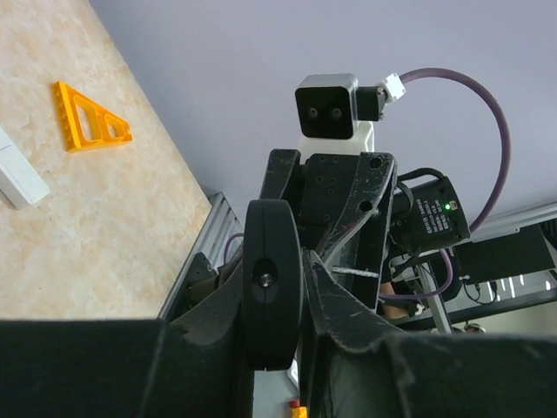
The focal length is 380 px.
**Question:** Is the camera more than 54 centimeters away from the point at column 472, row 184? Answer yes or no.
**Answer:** yes

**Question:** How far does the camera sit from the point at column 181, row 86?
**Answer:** ~75.8 centimeters

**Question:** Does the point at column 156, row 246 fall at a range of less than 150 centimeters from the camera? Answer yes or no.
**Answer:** yes

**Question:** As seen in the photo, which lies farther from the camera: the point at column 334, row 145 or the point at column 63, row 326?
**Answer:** the point at column 334, row 145

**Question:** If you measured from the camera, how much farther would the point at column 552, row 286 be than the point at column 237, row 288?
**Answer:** ~318.9 centimeters

